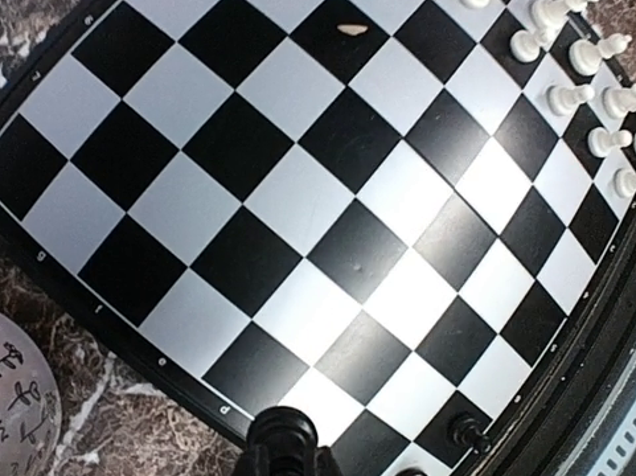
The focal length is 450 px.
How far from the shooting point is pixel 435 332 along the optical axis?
7.49 inches

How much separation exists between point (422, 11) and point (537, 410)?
0.712ft

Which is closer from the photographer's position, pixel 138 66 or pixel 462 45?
pixel 138 66

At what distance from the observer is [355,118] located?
0.178m

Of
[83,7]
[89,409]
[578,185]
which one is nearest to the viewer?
[83,7]

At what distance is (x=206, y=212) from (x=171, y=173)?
0.020m

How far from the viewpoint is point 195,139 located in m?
0.165

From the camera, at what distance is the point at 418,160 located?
0.185 m

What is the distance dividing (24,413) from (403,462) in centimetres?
16.1

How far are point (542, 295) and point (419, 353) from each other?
2.79 inches

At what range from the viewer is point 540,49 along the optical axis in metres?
0.199

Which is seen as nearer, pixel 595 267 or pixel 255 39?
pixel 255 39

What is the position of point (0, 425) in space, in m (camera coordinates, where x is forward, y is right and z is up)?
(0.110, -0.099, -0.061)

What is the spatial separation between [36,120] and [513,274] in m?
0.216

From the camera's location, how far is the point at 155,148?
0.162 metres

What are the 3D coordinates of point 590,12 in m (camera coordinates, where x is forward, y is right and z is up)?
(0.229, 0.176, 0.139)

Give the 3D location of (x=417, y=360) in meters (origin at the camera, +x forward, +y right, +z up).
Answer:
(0.189, 0.043, -0.053)

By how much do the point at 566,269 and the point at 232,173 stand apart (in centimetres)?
16.8

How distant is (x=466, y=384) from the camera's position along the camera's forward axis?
19.5 cm

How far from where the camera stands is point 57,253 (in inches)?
6.07

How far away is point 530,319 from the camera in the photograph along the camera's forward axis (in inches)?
7.97

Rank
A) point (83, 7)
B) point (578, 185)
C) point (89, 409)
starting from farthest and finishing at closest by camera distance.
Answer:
point (578, 185), point (89, 409), point (83, 7)

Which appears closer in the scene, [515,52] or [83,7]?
[83,7]
